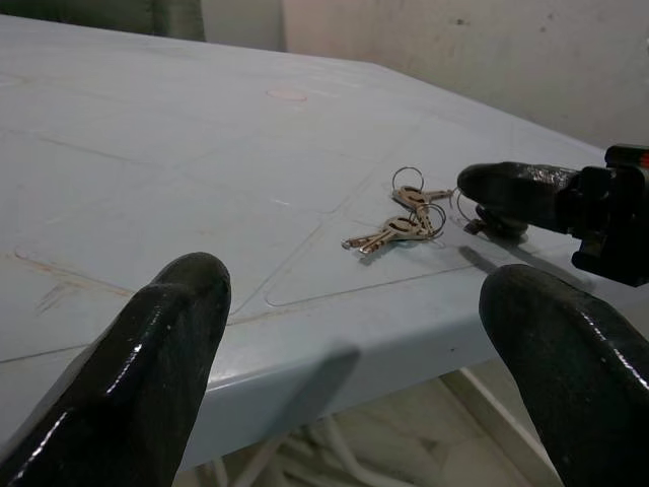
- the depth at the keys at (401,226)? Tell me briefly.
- About 24.6 cm.
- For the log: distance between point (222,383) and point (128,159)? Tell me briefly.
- Best guess: 19.6 cm.
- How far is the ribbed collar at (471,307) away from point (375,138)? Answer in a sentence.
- The camera can't see the ribbed collar from here.
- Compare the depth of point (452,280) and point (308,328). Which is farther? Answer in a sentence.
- It would be point (452,280).
